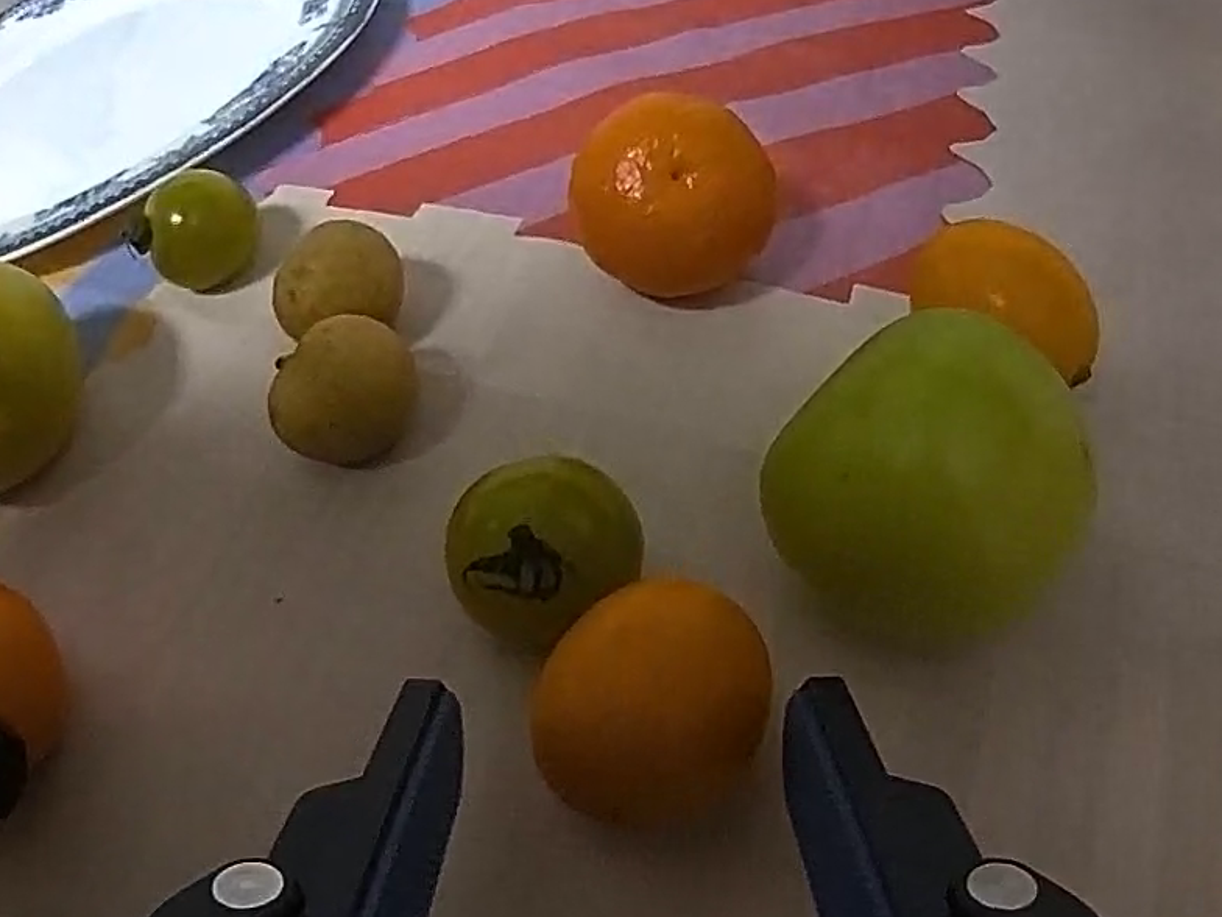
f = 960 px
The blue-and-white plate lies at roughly 290 mm from the camera.
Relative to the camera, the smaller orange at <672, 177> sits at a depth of 176 mm.
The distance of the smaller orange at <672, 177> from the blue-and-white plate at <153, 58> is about 226 mm.
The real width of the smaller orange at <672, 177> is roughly 41 mm.
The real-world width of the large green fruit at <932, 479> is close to 46 mm.
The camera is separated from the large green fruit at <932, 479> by 119 mm.
